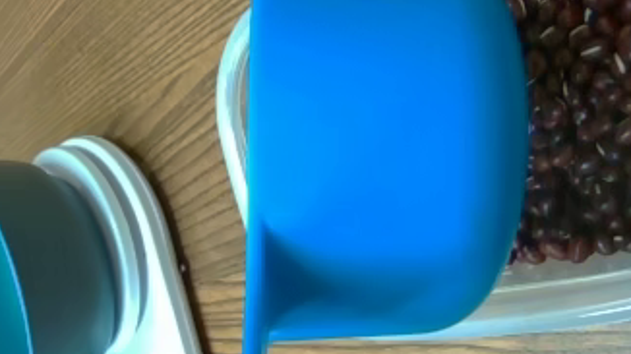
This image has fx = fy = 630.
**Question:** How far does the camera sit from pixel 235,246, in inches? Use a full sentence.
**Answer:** Along the camera's viewing axis, pixel 235,246 is 13.6 inches out.

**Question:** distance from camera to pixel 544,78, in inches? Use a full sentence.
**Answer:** Pixel 544,78 is at a depth of 7.1 inches.

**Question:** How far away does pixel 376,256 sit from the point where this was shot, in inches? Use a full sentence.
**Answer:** The depth of pixel 376,256 is 3.9 inches.

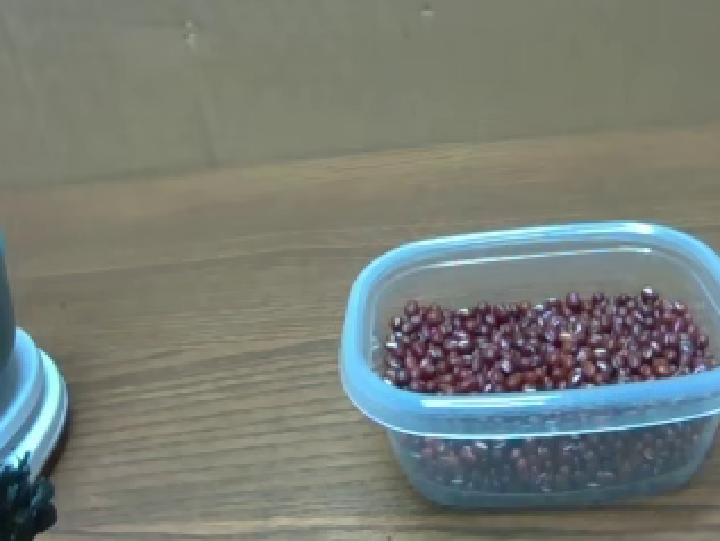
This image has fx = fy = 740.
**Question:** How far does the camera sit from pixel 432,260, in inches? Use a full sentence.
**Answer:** Along the camera's viewing axis, pixel 432,260 is 13.4 inches out.

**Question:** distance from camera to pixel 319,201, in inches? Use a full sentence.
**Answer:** Pixel 319,201 is at a depth of 22.1 inches.

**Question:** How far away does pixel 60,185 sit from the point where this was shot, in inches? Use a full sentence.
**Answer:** The depth of pixel 60,185 is 25.9 inches.

